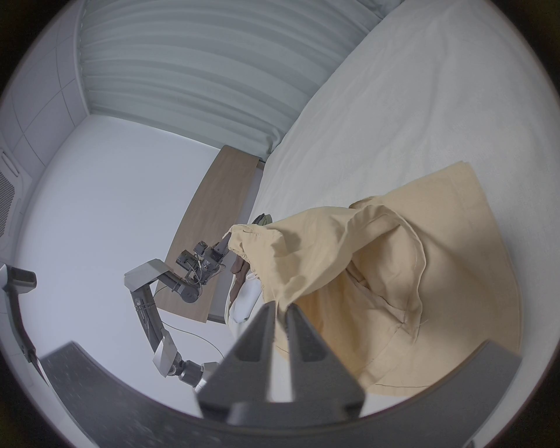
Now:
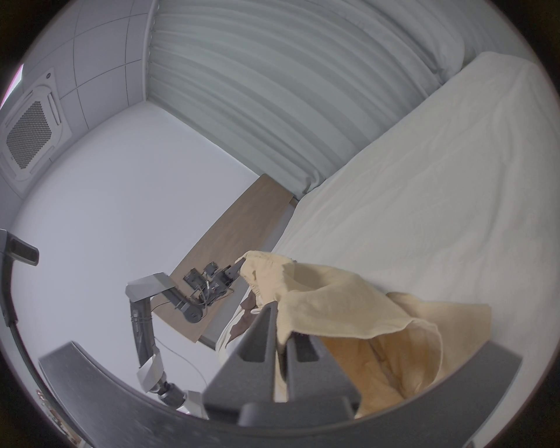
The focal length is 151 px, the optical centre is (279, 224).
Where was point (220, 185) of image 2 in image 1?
[184, 169]
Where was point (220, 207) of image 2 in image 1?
[190, 189]
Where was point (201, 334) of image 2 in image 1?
[208, 312]
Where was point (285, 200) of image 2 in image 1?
[252, 165]
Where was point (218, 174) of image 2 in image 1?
[179, 159]
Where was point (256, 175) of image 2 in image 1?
[217, 149]
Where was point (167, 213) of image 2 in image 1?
[142, 212]
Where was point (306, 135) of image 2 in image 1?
[256, 95]
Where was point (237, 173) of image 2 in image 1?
[199, 152]
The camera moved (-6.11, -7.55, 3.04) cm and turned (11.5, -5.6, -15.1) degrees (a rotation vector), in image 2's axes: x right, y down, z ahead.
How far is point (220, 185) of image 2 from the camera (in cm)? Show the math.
Match in image 1: (184, 169)
Lens distortion: too large to triangulate
Depth ≈ 133.0 cm
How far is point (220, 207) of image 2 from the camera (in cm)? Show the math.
Match in image 1: (190, 189)
Lens distortion: too large to triangulate
Depth ≈ 125.9 cm
